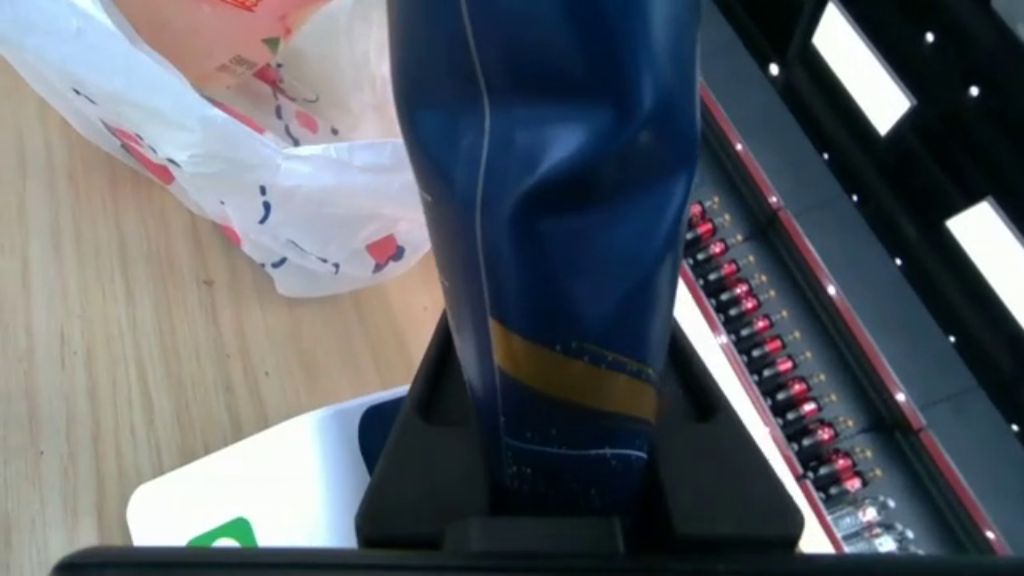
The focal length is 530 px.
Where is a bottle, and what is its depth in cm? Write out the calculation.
Position in the image: (858, 514)
Endpoints: (834, 527), (892, 500)
Span in pixels = √((892 − 834)² + (527 − 500)²) = 64 px
True span ≈ 18.2 cm
Distance = focal length × true span / span in pixels = 530 × 18.2 / 64 = 150.7 cm
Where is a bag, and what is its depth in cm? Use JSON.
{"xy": [311, 194], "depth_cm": 14.5}
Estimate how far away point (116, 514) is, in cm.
13.1
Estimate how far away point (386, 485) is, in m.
0.068
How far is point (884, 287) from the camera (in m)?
1.665
